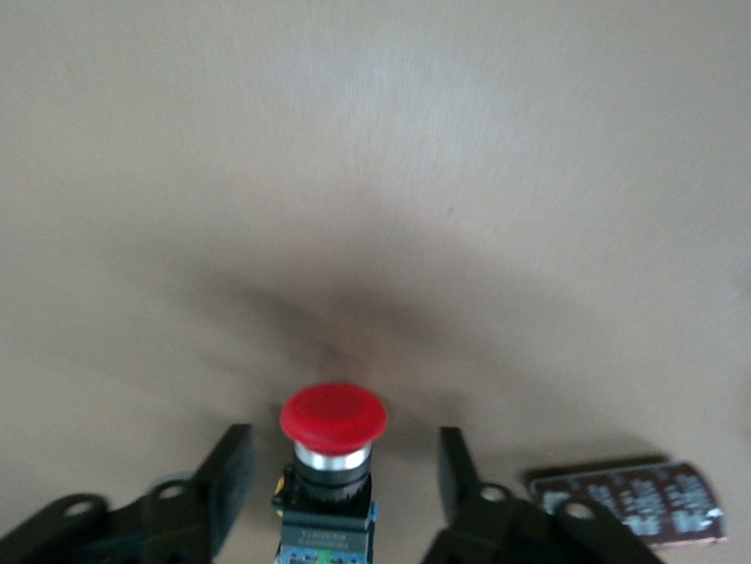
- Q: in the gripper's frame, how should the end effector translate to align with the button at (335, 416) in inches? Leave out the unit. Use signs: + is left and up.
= (0.2, 0.6)
